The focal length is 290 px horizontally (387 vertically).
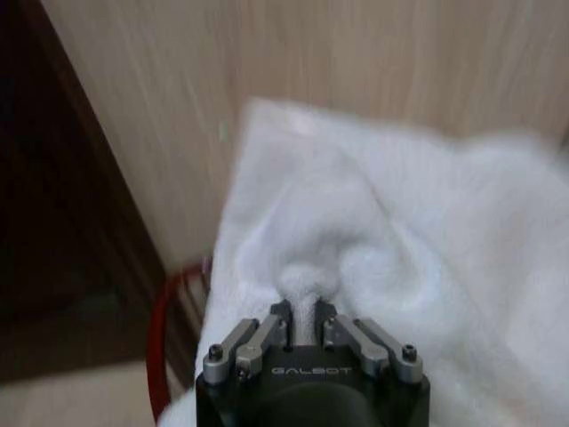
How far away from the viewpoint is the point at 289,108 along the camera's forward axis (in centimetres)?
25.2

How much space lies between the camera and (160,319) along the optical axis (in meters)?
0.31
